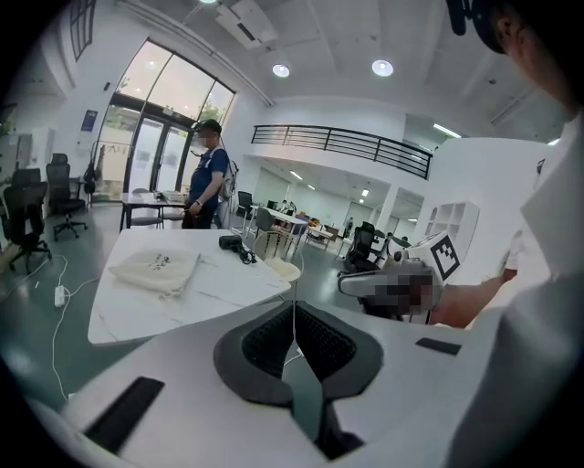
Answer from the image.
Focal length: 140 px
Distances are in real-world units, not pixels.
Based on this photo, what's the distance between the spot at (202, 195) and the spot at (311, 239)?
4.03 meters.

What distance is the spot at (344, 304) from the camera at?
1.77 meters.

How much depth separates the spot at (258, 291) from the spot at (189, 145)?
2.91 meters.

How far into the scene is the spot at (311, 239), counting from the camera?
4.83 meters.

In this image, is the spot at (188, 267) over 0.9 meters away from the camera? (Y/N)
N.

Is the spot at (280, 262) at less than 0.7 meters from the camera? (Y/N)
N.

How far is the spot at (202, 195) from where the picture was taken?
1.14 meters.

